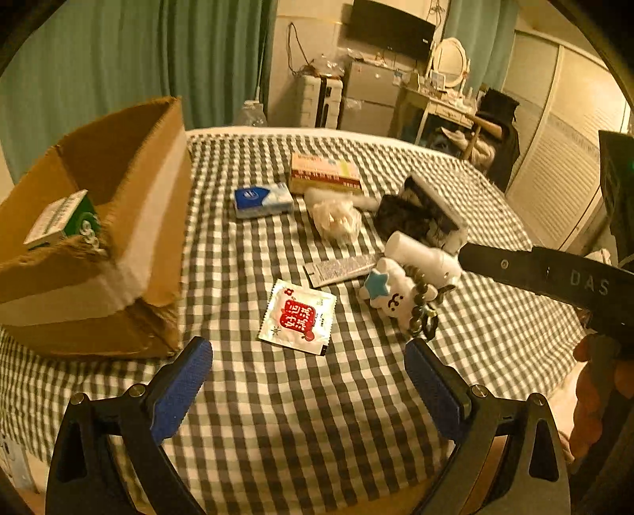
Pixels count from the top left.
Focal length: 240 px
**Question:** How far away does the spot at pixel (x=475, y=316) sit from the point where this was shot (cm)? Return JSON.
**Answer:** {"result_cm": 24.5}

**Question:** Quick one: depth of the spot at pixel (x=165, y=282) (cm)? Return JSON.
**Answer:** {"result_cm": 15.6}

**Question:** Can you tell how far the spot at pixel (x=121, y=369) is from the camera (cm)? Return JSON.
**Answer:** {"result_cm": 16.4}

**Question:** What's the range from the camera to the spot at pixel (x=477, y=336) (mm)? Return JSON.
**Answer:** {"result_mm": 228}

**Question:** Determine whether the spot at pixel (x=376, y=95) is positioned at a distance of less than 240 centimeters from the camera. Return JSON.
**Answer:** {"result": true}

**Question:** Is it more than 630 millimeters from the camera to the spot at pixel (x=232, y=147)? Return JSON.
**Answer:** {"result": false}

